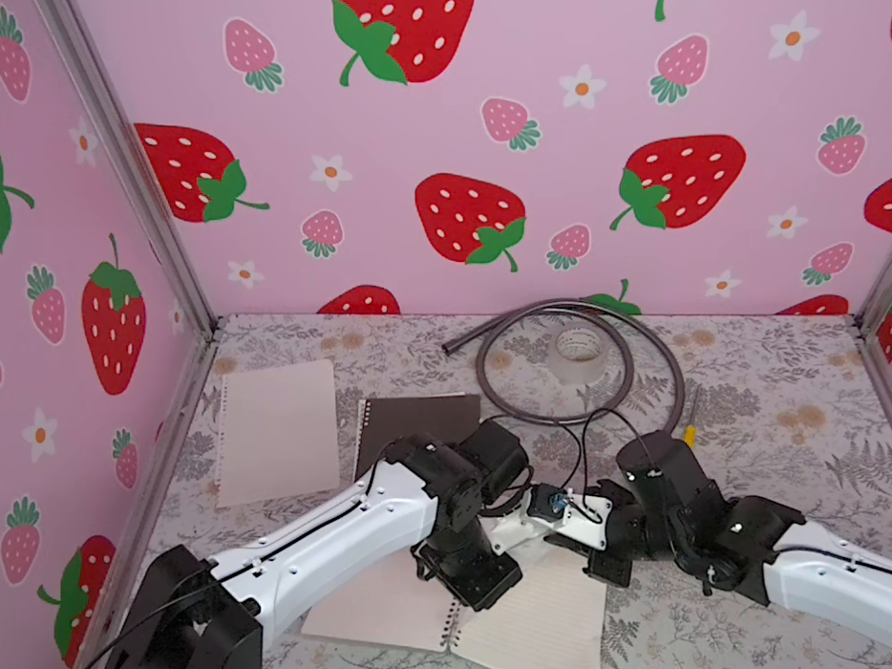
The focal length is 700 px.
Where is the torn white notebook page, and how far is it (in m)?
(278, 426), 1.096 m
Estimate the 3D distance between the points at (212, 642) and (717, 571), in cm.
39.3
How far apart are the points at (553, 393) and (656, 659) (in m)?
0.442
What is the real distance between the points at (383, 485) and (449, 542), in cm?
13.4
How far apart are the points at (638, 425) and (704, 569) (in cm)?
51.1
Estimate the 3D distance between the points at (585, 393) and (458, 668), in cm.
47.6
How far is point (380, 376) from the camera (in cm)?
116.5
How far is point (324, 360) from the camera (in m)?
1.184
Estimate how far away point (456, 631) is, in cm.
82.3
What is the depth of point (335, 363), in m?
1.181
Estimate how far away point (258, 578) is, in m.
0.470
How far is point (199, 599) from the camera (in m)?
0.486
